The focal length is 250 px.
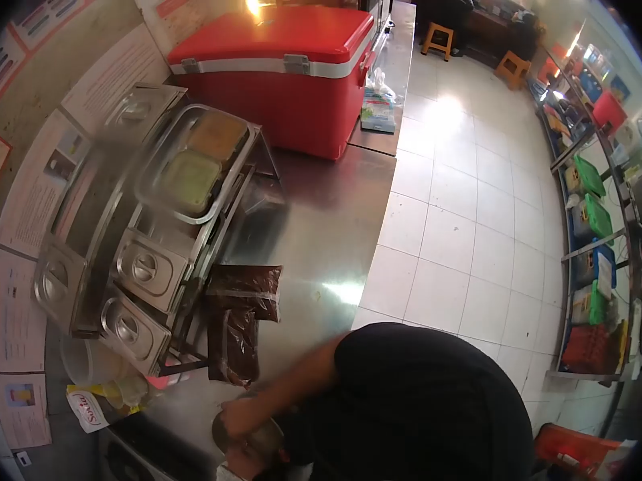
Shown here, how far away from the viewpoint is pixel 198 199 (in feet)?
1.326

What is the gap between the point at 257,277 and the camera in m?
0.587

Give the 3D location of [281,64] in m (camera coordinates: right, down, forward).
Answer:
(-0.076, -0.355, 0.398)

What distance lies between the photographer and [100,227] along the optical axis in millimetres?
316

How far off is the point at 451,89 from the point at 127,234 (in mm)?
3011

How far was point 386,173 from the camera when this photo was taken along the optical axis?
0.698 meters

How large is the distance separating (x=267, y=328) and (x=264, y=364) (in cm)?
23.2

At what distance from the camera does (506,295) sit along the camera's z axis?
1318mm

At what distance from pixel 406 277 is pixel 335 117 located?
1116mm

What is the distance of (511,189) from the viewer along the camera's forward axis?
1.575 m

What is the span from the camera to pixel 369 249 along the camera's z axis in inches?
24.70

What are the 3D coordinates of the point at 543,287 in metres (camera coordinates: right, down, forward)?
(1.661, 0.332, 1.240)

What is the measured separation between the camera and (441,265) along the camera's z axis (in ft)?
4.639

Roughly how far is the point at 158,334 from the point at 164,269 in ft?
0.402

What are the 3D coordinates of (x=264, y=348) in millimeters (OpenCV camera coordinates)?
(-288, 556, 1165)

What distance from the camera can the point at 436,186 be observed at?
164.0 centimetres

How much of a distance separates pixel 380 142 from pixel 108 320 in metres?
0.882
